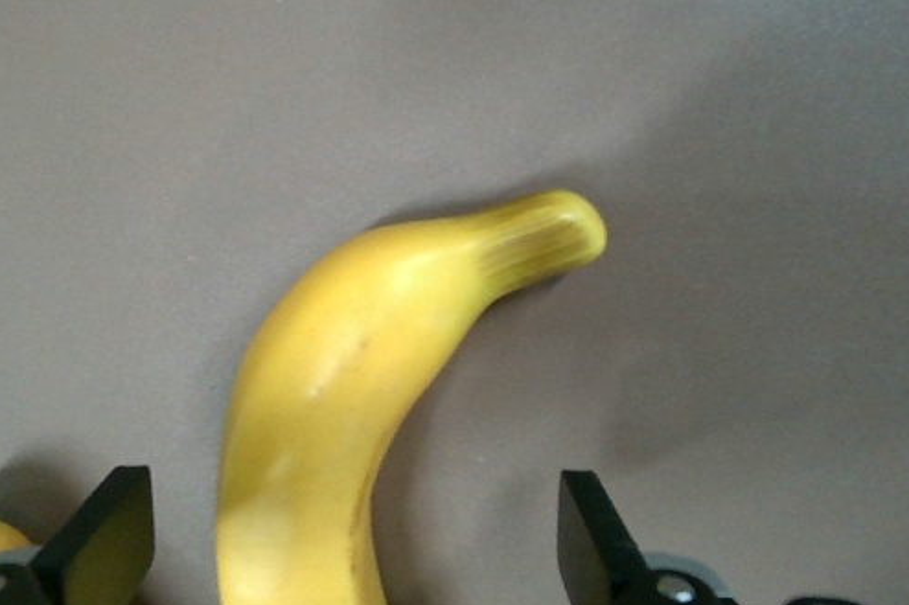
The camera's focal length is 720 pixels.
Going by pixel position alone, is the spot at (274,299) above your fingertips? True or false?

True

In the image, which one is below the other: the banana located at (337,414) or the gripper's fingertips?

The gripper's fingertips

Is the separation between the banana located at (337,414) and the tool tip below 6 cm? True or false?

True

